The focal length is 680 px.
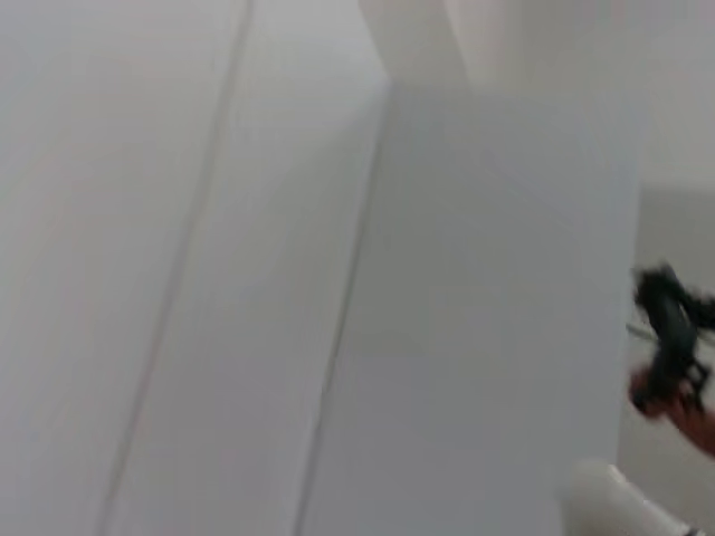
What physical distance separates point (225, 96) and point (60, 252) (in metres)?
0.25

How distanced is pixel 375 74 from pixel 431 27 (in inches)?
15.13

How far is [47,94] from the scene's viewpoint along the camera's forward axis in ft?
1.51

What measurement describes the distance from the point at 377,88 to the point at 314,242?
31.3cm

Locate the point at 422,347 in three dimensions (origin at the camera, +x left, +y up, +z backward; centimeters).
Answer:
(-9.9, -10.4, -92.5)

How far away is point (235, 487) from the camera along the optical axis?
0.72 meters

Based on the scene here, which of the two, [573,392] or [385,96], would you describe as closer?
[573,392]

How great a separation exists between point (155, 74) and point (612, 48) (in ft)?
6.58

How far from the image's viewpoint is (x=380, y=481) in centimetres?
87.0

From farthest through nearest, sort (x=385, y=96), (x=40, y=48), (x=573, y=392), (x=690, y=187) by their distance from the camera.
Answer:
(x=690, y=187)
(x=385, y=96)
(x=573, y=392)
(x=40, y=48)

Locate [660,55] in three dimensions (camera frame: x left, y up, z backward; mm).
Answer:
(-973, 679, -2155)

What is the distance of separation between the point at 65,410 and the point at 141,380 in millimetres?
83

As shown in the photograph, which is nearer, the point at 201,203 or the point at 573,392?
the point at 201,203

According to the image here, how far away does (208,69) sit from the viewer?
63.1 cm

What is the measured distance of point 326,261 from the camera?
900 mm

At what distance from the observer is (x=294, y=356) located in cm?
82.6

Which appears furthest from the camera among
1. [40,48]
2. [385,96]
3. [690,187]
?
[690,187]

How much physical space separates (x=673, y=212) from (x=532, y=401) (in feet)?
4.37

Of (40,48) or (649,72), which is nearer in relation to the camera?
(40,48)

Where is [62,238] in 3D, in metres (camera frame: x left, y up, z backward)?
(0.201, 0.023, -0.478)

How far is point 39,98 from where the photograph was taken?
0.45 metres

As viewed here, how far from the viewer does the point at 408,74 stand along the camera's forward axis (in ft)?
4.06

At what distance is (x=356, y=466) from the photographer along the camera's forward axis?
0.88 metres
